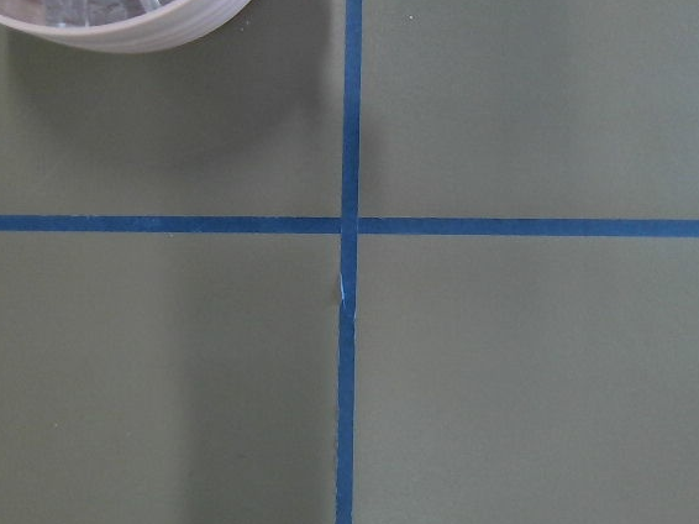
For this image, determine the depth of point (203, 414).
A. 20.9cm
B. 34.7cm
B
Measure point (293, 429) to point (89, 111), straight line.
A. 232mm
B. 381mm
A
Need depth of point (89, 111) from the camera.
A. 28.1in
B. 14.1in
B
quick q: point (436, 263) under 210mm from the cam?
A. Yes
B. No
B
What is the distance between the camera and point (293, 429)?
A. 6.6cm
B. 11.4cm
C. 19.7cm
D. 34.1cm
D
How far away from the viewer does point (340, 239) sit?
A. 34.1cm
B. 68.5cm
A
